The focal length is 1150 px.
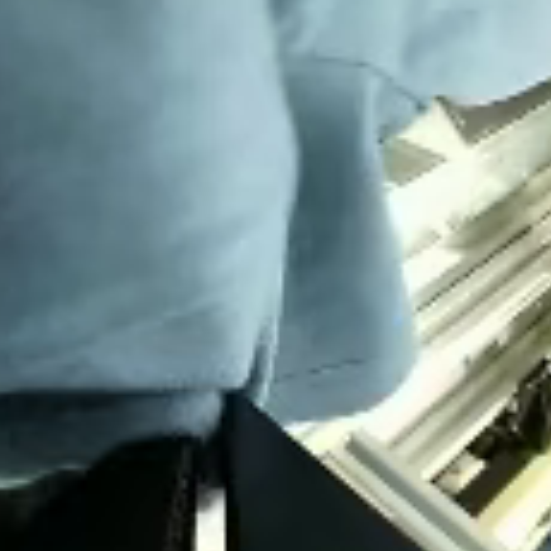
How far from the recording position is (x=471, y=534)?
36.8 centimetres

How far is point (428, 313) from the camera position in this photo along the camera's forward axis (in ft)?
1.313

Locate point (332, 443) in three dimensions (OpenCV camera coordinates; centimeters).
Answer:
(1.9, 5.4, 37.6)

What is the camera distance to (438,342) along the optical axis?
0.423m

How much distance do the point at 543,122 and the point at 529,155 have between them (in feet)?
0.045

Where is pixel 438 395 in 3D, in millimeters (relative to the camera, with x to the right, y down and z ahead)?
(75, 55, 535)

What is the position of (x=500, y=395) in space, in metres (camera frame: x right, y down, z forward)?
(0.117, 0.063, 0.611)

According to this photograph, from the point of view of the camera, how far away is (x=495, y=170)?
369mm

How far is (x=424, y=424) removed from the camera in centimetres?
54.2

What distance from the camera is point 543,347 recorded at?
621 millimetres

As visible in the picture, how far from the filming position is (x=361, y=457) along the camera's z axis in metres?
0.378

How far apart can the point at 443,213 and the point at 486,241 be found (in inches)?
2.37

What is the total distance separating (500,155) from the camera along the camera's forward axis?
0.365m

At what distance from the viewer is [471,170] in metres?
0.350
